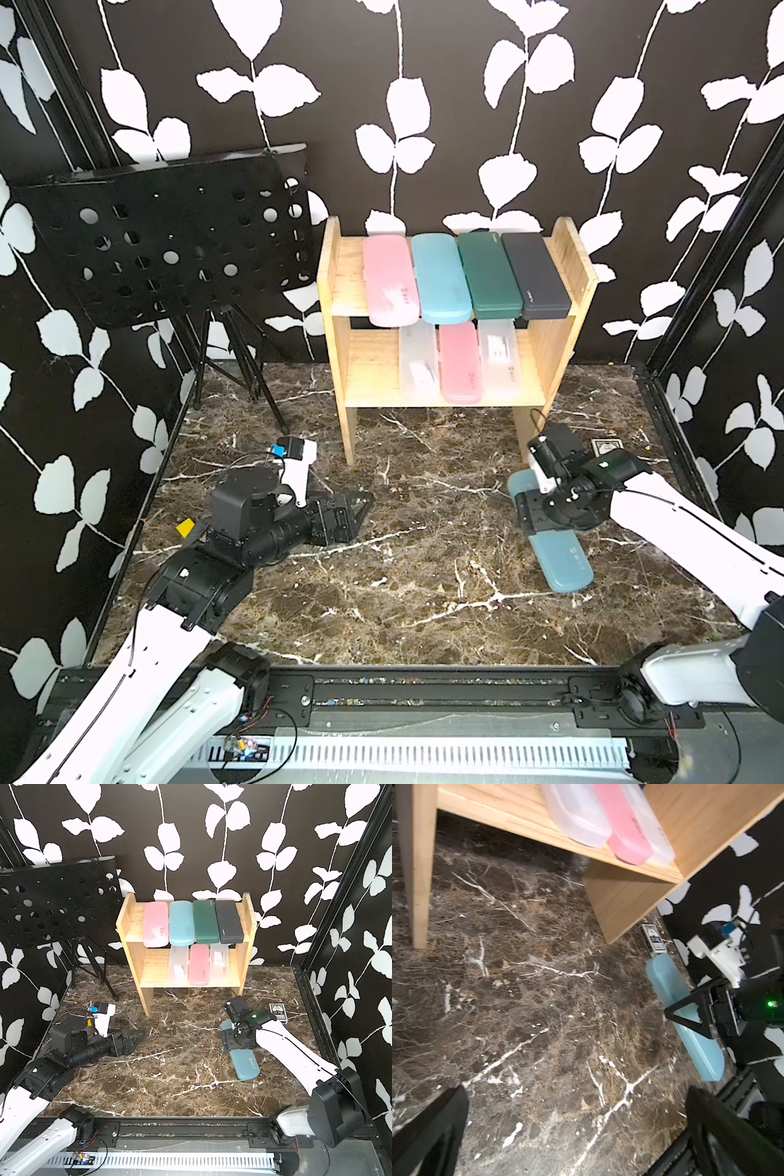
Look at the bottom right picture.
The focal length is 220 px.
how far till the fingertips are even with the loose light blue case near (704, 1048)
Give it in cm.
19.7 cm
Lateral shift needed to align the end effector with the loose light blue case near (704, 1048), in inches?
right: 7.6 in
